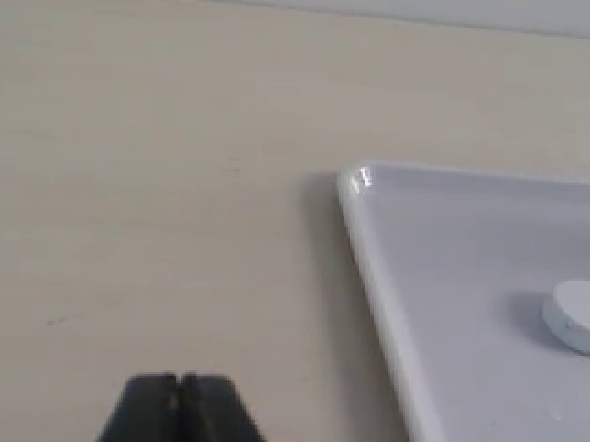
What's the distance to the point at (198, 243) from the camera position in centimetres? roughly 40.6 cm
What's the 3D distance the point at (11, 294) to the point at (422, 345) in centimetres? roughly 17.1 cm
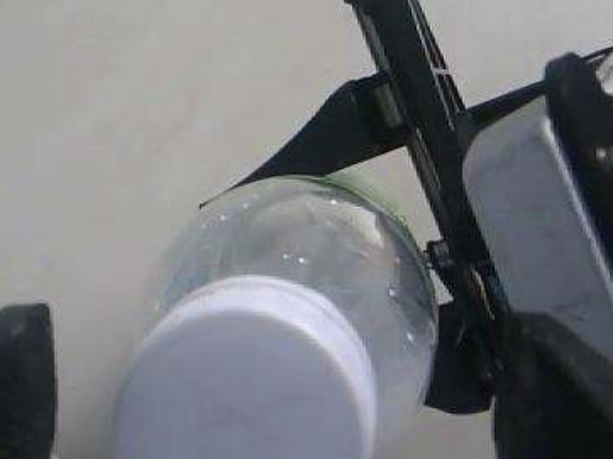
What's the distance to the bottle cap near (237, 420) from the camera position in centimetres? roughly 12.3 cm
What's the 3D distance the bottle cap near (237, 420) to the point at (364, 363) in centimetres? roughly 2.1 cm
